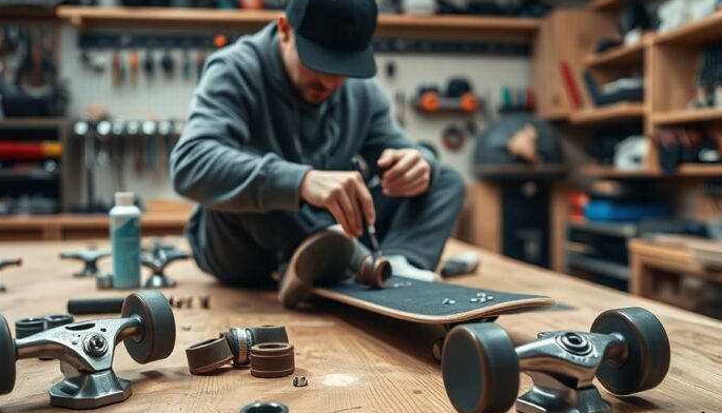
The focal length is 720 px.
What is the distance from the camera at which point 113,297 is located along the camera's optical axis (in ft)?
5.30

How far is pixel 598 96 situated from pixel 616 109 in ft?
0.91

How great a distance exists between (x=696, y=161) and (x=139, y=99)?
334 centimetres

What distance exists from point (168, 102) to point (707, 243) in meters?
3.37

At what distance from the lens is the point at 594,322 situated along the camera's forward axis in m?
0.96

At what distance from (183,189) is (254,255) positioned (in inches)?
13.0

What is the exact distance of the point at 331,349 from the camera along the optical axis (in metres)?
1.27

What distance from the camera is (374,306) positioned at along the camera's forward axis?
135 centimetres

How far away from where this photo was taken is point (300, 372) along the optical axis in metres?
1.12

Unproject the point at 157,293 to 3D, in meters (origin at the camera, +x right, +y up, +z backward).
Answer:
(-0.31, -0.13, -1.10)

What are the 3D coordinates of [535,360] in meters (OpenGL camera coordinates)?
(0.20, -0.18, -0.82)

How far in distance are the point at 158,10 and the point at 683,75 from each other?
3.04 metres

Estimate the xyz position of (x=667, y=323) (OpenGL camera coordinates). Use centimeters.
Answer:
(62, -24, -144)

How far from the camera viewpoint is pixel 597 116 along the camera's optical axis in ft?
13.8

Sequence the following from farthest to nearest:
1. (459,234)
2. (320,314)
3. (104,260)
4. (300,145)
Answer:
(459,234) → (104,260) → (300,145) → (320,314)

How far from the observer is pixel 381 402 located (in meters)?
0.96

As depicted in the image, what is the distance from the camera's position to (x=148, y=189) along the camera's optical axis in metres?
4.67

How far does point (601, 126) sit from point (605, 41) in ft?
2.23

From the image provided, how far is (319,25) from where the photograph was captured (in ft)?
5.45

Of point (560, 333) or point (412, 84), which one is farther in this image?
point (412, 84)

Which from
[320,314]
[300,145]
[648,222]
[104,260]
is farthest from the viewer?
[648,222]

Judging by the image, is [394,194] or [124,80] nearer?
[394,194]

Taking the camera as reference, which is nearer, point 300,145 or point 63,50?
point 300,145
